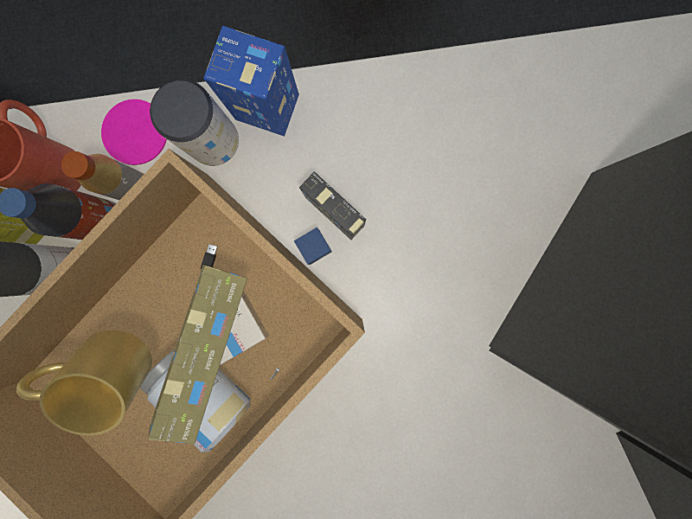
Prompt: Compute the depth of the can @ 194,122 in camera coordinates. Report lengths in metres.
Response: 0.445

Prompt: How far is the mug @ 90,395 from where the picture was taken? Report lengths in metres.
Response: 0.436

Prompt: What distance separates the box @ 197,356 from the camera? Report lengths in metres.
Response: 0.427

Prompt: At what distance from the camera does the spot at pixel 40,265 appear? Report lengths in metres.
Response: 0.436

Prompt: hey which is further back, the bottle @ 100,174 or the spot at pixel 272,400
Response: spot at pixel 272,400

